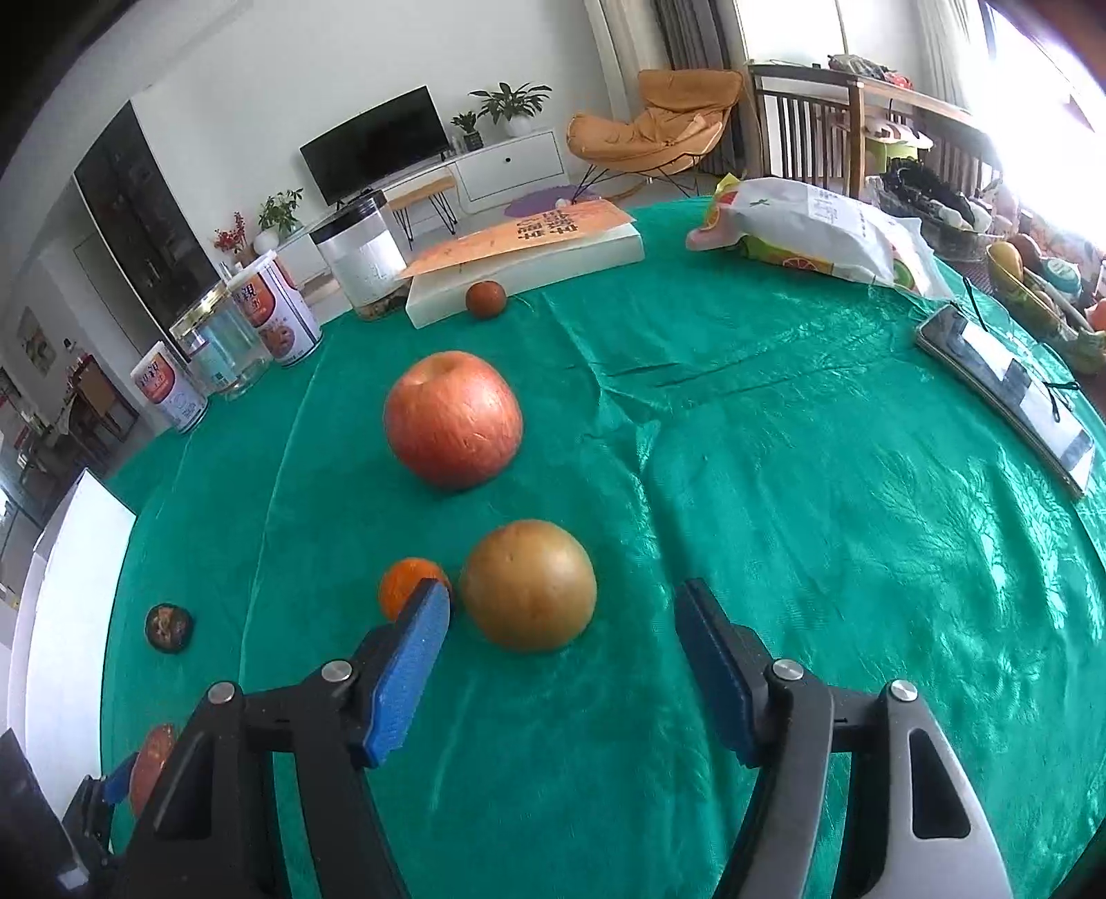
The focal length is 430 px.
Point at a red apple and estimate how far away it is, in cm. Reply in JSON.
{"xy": [453, 429], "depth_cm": 17.9}
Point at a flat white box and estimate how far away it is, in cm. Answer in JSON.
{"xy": [526, 260], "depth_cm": 30.7}
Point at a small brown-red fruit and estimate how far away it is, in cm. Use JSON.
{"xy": [486, 298], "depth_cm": 30.0}
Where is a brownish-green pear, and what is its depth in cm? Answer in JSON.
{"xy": [529, 585], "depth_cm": 13.1}
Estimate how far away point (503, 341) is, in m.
0.286
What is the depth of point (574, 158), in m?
2.038
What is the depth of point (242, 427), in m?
0.339
